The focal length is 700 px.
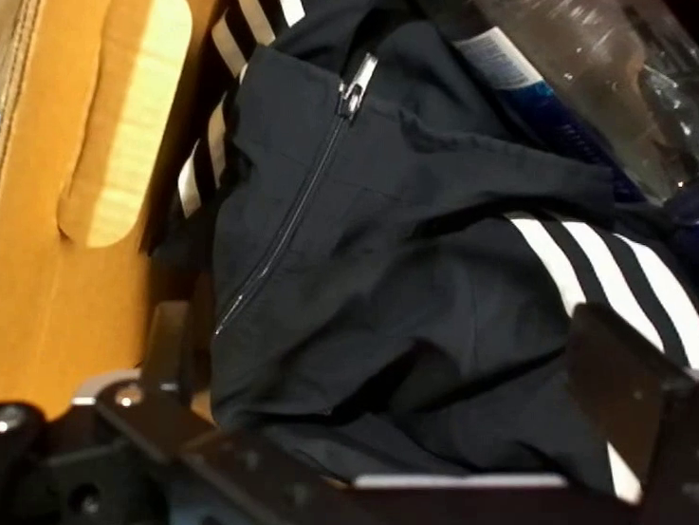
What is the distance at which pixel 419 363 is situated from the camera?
0.35 metres

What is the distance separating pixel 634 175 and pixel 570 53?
62 millimetres

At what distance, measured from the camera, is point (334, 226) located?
1.042 ft

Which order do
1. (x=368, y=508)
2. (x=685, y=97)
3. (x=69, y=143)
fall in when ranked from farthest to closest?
(x=685, y=97), (x=69, y=143), (x=368, y=508)

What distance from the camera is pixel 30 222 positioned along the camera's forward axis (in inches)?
9.51

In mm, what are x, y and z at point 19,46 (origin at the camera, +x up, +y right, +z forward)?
(67, -102, 203)

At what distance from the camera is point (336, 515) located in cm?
8.3

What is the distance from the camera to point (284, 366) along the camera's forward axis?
369 millimetres

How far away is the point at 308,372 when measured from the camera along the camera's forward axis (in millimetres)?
366

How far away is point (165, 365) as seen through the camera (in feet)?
0.41

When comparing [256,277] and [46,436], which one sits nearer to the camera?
[46,436]

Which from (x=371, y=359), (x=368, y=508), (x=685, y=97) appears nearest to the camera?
(x=368, y=508)

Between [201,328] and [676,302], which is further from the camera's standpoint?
[201,328]

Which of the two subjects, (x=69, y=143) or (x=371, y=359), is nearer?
(x=69, y=143)

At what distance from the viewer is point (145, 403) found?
0.362 ft

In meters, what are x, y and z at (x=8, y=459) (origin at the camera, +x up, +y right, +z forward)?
(-0.028, -0.048, 0.093)

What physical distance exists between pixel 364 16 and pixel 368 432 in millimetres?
219

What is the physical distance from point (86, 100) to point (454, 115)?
6.59 inches

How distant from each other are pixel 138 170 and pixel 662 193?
223 millimetres

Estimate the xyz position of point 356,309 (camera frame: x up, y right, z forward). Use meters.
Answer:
(-0.023, 0.003, 0.347)

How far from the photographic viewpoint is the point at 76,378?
13.47 inches

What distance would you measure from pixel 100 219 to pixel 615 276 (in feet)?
0.72

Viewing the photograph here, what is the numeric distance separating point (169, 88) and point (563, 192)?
169mm
